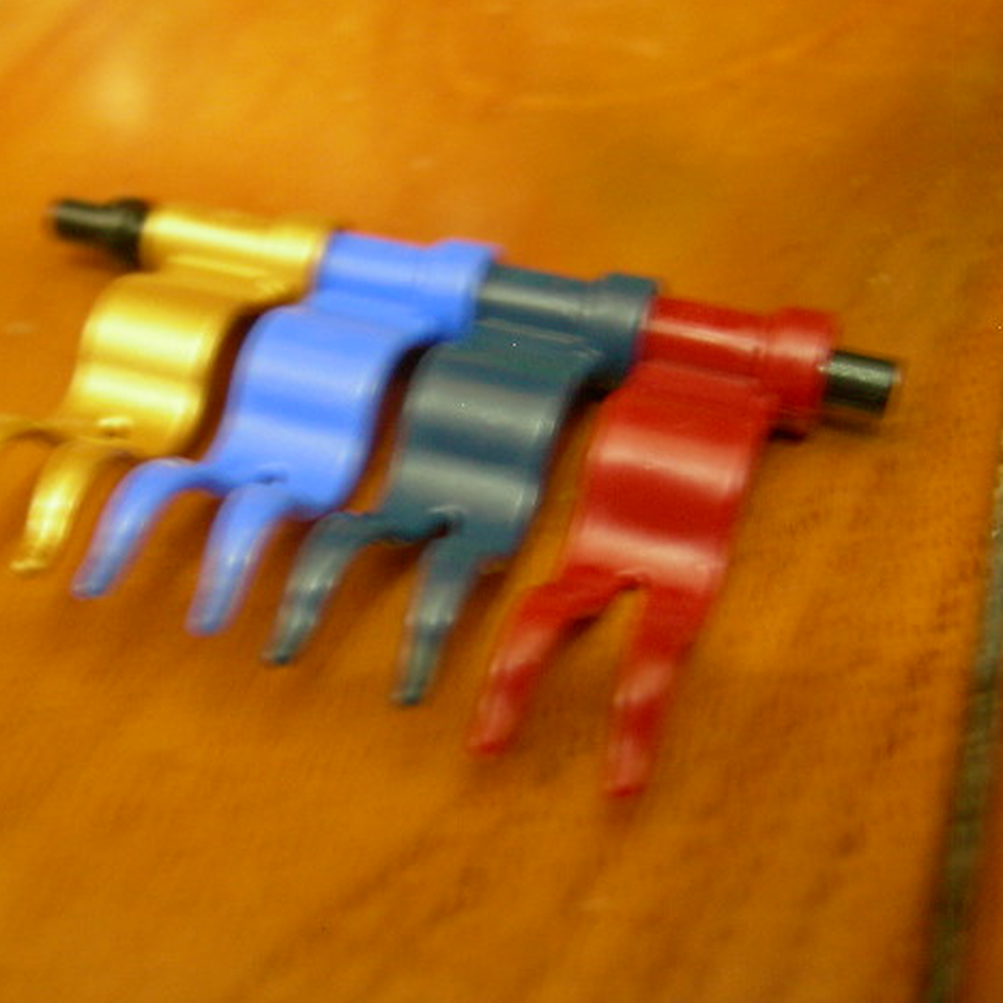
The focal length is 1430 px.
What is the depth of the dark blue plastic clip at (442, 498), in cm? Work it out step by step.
Endpoints: (535, 271), (286, 663)
Real span ≈ 2.6 cm
Span in pixels = √((535 - 286)² + (663 - 271)²) = 464 px
Distance from the camera = focal length × real span / span in pixels = 1430 × 2.6 / 464 = 8.0 cm
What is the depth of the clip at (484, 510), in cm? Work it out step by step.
Endpoints: (655, 287), (396, 696)
Real span ≈ 2.7 cm
Span in pixels = √((655 - 396)² + (696 - 287)²) = 484 px
Distance from the camera = focal length × real span / span in pixels = 1430 × 2.7 / 484 = 8.0 cm
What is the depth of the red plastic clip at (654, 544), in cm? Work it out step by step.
Endpoints: (832, 318), (609, 791)
Real span ≈ 2.8 cm
Span in pixels = √((832 - 609)² + (791 - 318)²) = 523 px
Distance from the camera = focal length × real span / span in pixels = 1430 × 2.8 / 523 = 7.7 cm
